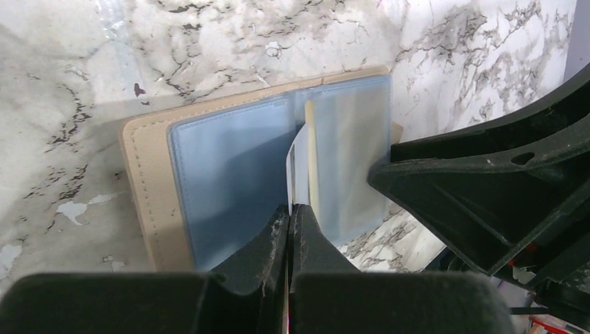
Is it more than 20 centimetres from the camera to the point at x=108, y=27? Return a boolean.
false
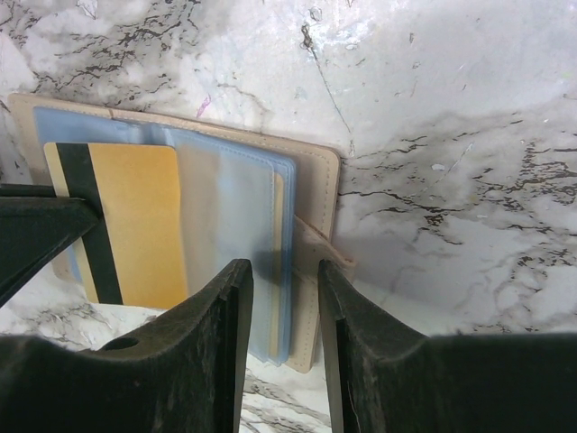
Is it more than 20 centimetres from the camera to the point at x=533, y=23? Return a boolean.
false
